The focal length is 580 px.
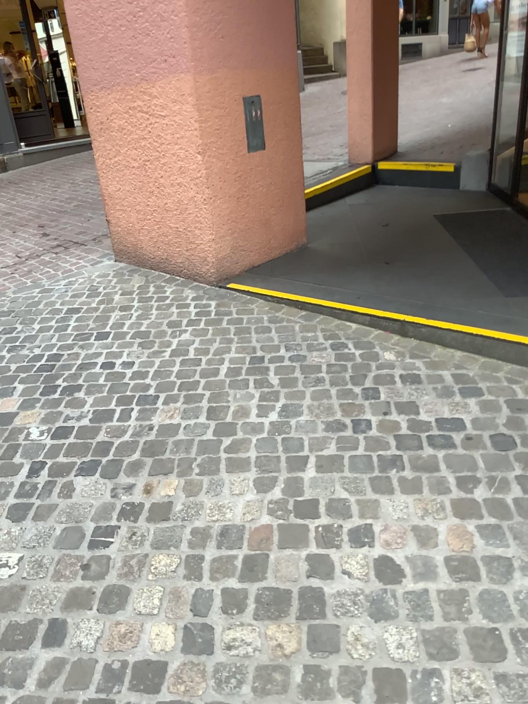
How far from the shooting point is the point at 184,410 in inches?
97.3

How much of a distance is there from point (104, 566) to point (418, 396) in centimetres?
136

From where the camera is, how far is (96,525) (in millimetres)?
1968

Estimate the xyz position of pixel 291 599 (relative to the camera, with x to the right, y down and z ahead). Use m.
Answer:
(0.08, 0.73, 1.66)

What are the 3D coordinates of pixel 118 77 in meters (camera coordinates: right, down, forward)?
(-0.84, -1.55, 3.38)

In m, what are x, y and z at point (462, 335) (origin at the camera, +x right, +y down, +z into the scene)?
(0.92, -0.04, 2.69)

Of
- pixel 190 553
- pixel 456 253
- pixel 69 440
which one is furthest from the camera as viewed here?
pixel 456 253

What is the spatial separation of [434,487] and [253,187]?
7.51ft

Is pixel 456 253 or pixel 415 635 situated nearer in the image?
pixel 415 635

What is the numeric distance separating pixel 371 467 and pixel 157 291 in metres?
1.96

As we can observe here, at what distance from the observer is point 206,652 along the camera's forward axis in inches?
61.3

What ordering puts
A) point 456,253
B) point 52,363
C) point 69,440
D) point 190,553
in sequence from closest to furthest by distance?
point 190,553 → point 69,440 → point 52,363 → point 456,253

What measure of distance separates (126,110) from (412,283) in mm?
1952

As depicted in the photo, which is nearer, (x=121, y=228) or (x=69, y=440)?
(x=69, y=440)

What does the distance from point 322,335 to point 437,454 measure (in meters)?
0.97

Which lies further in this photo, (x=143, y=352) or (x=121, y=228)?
(x=121, y=228)

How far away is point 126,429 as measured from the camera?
94.1 inches

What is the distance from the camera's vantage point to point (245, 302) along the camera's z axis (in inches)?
131

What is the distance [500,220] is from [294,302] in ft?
6.53

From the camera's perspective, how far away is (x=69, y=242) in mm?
4672

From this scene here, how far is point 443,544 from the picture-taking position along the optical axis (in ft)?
5.80

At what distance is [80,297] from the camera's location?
360cm

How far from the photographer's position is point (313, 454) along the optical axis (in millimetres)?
2168
